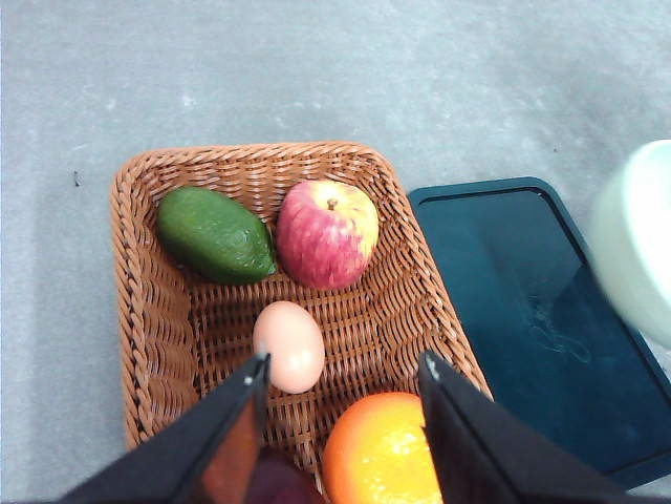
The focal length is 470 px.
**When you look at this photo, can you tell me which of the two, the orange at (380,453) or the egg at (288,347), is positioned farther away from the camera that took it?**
the egg

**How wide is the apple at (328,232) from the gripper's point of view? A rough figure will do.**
69 mm

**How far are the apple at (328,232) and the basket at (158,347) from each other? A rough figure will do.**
120 mm

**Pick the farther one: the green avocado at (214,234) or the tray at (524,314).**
the tray

